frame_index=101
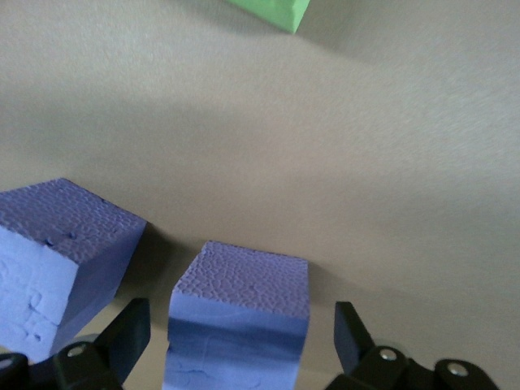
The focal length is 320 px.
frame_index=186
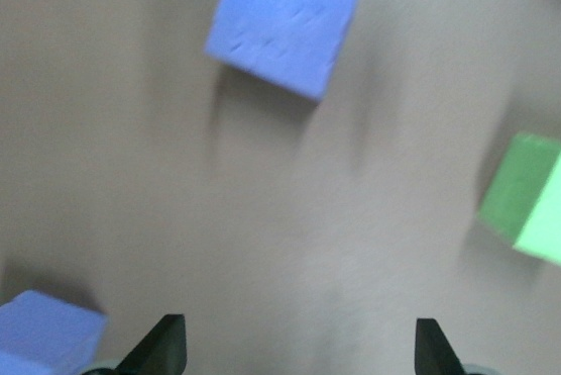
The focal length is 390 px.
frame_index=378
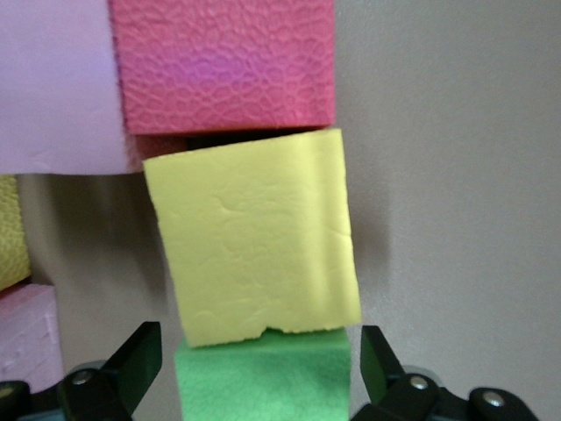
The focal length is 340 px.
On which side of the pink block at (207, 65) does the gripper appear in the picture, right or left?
Right.

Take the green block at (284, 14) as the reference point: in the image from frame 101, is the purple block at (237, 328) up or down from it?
Down.

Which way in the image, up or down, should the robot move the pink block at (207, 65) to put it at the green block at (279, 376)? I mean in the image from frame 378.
Down.

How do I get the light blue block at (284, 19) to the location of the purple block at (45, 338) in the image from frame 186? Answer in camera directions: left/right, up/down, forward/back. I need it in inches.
Left: 6.5 inches, down: 7.1 inches, forward: 2.6 inches.

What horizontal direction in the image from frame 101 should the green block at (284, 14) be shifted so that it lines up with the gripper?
Left.

